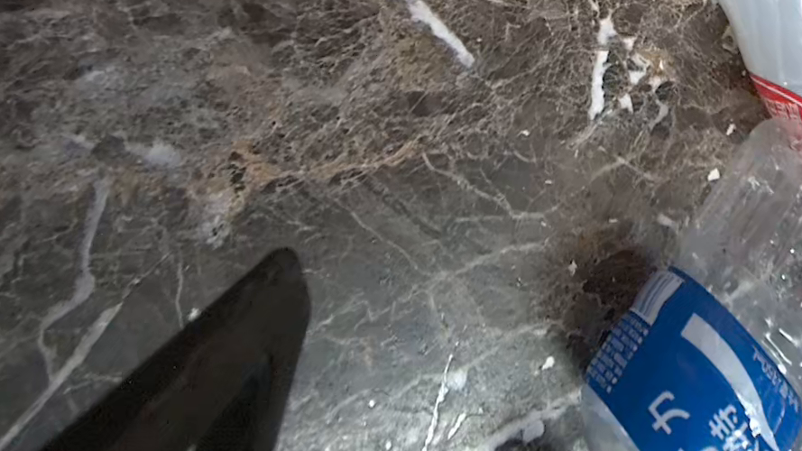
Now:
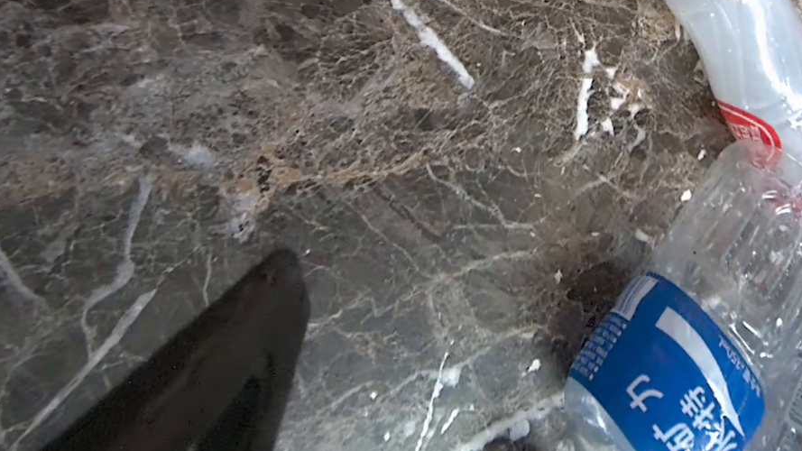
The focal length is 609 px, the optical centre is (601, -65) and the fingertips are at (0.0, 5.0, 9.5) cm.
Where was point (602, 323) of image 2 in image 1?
[621, 323]
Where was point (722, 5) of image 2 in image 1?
out of view
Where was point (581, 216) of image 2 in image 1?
[597, 201]
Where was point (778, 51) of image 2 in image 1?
out of view
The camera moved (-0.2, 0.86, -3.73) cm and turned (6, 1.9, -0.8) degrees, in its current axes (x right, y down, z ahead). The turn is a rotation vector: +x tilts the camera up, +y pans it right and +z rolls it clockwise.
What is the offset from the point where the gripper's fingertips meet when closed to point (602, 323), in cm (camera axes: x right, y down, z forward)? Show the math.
In image 1: (621, 323)
Lens distortion: small
Without the rotation = (621, 323) rotated by (-6, -1.9, 0.8) degrees = (595, 419)
Parallax in y = 419 - 323 = 96 px
Pixels from centre = 419 - (-65) = 484 px
Depth = (focal length * move down - pixels from centre * move ahead) / parallax = (609 * 0.86 - 484 * (-3.73)) / 96 = (523.74 - (-1805.32)) / 96 = 2329.06 / 96 = 24.3 cm
Right of the camera ≈ 0.0 cm
Down from the camera ≈ 14.5 cm
From the fingertips = (right, down, depth) - fingertips = (0.0, 14.5, 24.3) - (0.0, 5.0, 9.5) = (0.0, 9.5, 14.8) cm
Is that point where the fingertips would close? no
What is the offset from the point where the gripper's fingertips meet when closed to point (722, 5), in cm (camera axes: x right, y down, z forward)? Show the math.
In image 1: out of view, so can't triangulate
Depth by eye ≈ 26.3 cm
Right of the camera = (x - centre x) * depth / focal length = (722 - 601) * 26.3 / 609 = 5.2 cm
Down from the camera = (y - centre y) * depth / focal length = (5 - (-65)) * 26.3 / 609 = 3.0 cm
From the fingertips = (right, down, depth) - fingertips = (5.2, 3.0, 26.3) - (0.0, 5.0, 9.5) = (5.2, -2.0, 16.8) cm
Is that point where the fingertips would close? no
